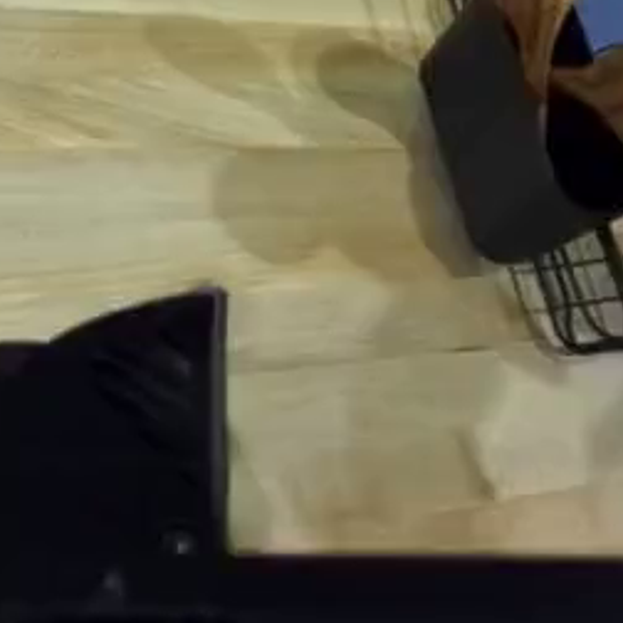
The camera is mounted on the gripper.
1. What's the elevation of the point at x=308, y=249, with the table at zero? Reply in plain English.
Measured up from the table, the point at x=308, y=249 is at 0.000 m.
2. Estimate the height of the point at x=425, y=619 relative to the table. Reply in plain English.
The point at x=425, y=619 is 0.372 m above the table.
